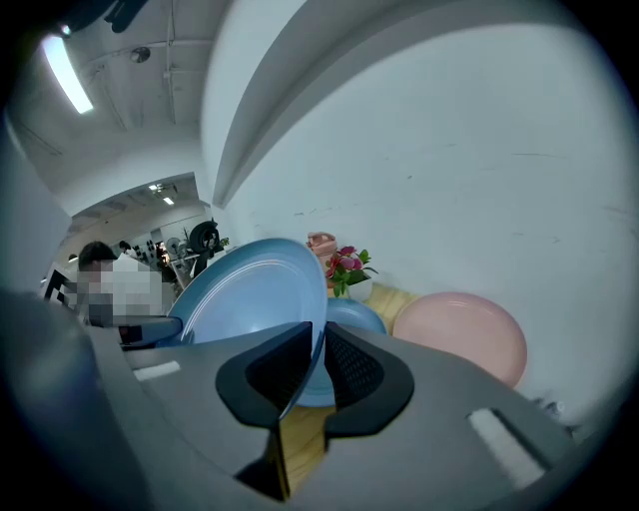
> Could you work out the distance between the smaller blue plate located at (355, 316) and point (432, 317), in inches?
About 6.5 inches, straight-line.
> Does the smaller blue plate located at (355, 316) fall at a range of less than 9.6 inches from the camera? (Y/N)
N
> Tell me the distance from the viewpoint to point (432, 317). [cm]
Roughly 25.0 centimetres.
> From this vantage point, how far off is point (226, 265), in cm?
I'd say 20.8 centimetres.
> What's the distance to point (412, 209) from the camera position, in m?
It's roughly 0.297 metres from the lens.
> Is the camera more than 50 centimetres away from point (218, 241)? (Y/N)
Y
